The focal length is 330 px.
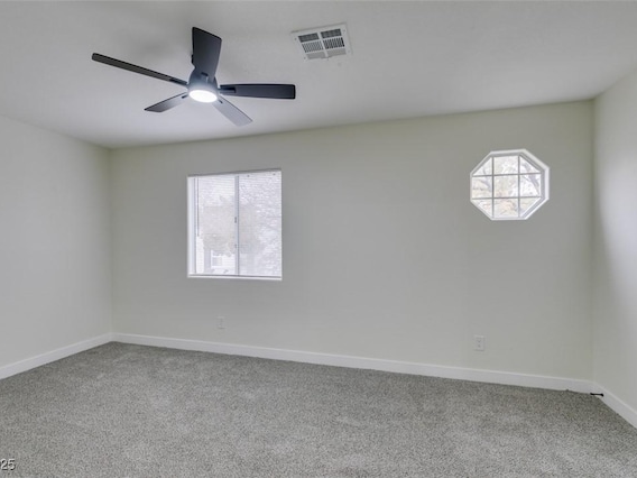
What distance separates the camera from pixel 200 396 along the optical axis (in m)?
2.71

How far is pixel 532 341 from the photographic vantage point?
9.73ft

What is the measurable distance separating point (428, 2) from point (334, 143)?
72.8 inches

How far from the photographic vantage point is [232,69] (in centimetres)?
224

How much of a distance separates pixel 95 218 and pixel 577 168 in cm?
511

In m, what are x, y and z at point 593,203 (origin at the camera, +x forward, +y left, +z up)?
(2.83, -2.30, 0.30)

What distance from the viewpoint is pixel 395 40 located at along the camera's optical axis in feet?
6.39

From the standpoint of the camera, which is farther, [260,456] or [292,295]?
[292,295]

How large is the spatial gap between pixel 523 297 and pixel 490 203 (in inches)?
35.0

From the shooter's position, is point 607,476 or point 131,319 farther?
point 131,319

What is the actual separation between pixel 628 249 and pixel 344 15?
8.34 ft

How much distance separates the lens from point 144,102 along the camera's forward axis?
2.77 m

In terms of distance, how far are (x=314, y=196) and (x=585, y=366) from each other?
2856 mm

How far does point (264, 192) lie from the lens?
3753 mm

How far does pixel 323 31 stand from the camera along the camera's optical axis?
1.85m

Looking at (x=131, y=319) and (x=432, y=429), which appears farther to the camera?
(x=131, y=319)

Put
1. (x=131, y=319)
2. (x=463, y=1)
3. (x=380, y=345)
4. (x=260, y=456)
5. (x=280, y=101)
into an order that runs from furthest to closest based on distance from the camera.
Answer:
1. (x=131, y=319)
2. (x=380, y=345)
3. (x=280, y=101)
4. (x=260, y=456)
5. (x=463, y=1)

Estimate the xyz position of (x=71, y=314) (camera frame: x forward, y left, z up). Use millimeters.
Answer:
(3710, 2834, -867)

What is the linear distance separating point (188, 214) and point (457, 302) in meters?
3.11

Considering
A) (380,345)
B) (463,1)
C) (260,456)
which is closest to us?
(463,1)

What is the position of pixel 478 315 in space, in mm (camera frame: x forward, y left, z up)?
(3084, -1471, -710)

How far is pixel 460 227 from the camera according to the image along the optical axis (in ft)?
10.2

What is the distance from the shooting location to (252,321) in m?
3.71
